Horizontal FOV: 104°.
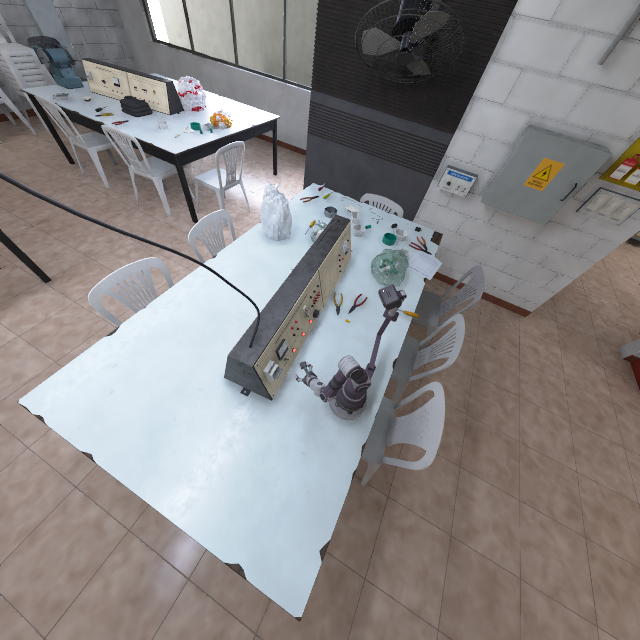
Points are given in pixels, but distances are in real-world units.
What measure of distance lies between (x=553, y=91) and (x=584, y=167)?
1.803 ft

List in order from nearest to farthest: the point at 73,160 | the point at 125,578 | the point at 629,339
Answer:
the point at 125,578
the point at 629,339
the point at 73,160

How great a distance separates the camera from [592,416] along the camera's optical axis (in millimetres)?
2162

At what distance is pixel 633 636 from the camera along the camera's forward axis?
137.5cm

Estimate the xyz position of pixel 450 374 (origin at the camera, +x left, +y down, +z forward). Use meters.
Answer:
(-1.174, 0.490, 2.222)

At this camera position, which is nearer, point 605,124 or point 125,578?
point 125,578

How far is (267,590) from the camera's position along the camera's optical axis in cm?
77.0

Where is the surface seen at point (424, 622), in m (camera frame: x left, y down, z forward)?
(-0.550, 1.593, 1.301)

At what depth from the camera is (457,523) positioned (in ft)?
5.166

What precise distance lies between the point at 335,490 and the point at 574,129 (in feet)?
9.003

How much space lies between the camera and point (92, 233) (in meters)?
2.673

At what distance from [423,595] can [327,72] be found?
148.97 inches

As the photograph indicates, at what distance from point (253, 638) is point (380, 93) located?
3641 millimetres

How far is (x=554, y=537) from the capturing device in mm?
1599

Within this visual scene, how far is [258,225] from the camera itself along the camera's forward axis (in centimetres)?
187.7

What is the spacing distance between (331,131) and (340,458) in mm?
2807

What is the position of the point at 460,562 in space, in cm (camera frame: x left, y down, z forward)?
(-83.2, 143.6, 146.3)

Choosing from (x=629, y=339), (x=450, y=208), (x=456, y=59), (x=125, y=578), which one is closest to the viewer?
(x=125, y=578)

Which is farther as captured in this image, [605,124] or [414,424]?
[605,124]

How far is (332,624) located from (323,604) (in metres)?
0.083

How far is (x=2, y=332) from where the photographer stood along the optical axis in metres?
1.909

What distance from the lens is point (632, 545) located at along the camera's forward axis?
163.1 cm

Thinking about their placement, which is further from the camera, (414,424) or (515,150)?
(515,150)
